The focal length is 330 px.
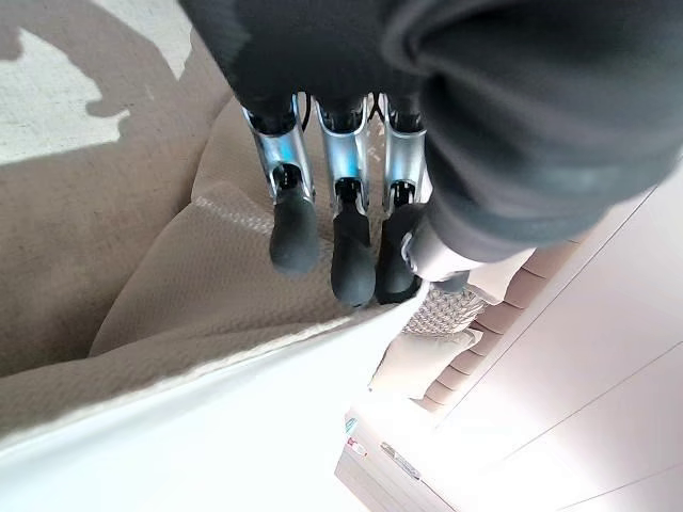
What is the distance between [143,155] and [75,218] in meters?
0.10

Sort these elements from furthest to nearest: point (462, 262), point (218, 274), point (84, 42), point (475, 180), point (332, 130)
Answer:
point (84, 42), point (218, 274), point (332, 130), point (462, 262), point (475, 180)

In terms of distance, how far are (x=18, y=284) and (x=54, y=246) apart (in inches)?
1.79

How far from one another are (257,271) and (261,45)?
14.7cm

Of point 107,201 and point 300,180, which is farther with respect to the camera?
point 107,201

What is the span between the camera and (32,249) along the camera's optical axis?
32.0 cm

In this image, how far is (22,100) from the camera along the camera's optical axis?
297 mm

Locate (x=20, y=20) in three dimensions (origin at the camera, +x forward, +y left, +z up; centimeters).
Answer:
(28.3, 28.6, 22.2)

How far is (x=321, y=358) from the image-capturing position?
0.501 ft

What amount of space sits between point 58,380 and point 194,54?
0.40 m

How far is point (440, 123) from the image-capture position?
0.06m

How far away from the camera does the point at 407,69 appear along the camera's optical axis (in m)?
0.07

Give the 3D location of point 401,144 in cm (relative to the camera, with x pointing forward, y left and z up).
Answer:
(12.5, -2.0, 4.9)

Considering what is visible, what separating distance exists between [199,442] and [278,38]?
17.4cm

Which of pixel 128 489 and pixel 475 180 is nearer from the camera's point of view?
pixel 475 180

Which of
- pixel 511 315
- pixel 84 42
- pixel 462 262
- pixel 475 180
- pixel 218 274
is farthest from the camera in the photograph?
pixel 511 315

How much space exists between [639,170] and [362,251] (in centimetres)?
7.8

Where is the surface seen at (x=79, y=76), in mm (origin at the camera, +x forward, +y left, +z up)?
(323, 261, 193)

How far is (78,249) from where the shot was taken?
345 millimetres

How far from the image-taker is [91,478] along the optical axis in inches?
5.69

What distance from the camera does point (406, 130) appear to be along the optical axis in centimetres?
12.1

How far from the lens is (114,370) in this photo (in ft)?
0.45

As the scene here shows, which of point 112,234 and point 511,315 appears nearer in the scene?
point 112,234
